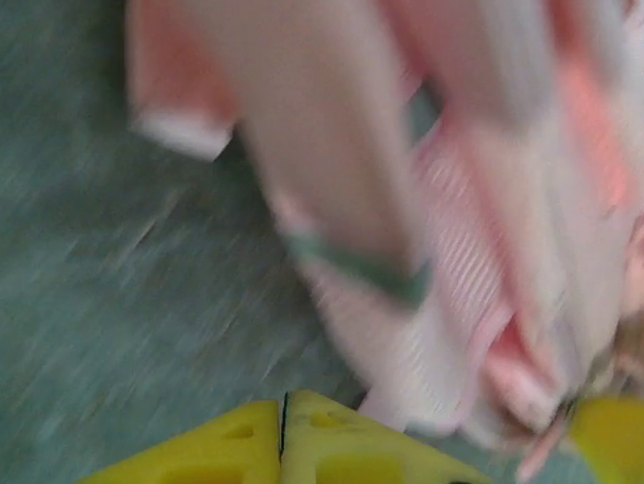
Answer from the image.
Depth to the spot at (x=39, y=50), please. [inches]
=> 4.4
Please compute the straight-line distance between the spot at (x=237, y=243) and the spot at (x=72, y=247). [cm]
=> 5.1
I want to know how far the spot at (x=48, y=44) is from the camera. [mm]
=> 115
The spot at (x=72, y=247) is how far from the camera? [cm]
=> 11.7
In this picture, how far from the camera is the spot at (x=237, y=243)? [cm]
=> 15.7
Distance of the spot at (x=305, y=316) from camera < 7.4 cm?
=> nope
